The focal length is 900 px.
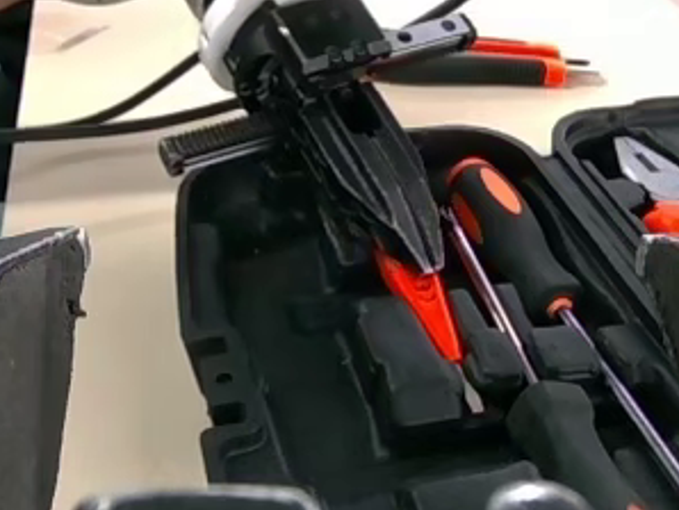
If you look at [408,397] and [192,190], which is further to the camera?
[192,190]

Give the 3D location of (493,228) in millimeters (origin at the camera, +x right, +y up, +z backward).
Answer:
(54, 10, -319)

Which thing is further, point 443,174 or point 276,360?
point 443,174

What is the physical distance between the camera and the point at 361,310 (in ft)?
0.92

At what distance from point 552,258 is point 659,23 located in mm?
283

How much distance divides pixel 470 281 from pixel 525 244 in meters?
0.02

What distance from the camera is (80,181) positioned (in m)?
0.38

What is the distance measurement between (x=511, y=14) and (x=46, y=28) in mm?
272

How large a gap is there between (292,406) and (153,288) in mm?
85

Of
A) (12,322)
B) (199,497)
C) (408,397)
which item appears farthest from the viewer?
(408,397)

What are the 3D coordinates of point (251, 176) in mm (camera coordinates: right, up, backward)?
(-33, 31, -344)

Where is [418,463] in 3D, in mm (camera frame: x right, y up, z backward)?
(22, -57, -252)

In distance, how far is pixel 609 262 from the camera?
296mm

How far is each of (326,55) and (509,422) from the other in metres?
0.13

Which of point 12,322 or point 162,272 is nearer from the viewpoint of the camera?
point 12,322

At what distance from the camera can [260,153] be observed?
32.4 centimetres

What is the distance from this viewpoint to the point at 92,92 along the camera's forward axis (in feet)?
1.48

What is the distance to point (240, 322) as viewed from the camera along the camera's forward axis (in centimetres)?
29.4

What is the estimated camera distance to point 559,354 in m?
0.27

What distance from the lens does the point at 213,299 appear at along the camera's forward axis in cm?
28.3

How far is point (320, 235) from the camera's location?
0.33 m

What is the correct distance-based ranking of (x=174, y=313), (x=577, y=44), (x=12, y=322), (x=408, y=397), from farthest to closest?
(x=577, y=44) > (x=174, y=313) > (x=408, y=397) > (x=12, y=322)

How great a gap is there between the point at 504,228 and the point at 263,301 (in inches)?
3.43
